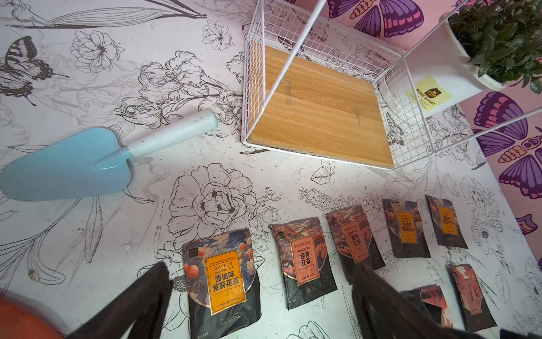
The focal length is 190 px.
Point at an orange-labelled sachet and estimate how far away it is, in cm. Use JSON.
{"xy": [225, 281], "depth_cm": 20.2}
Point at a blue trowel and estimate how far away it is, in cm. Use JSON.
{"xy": [68, 163], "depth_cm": 18.8}
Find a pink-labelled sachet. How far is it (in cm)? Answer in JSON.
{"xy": [304, 260], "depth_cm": 24.3}
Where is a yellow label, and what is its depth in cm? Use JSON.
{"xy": [429, 92], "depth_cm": 36.3}
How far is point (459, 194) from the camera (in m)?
0.42
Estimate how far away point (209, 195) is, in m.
0.23
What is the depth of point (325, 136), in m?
0.31
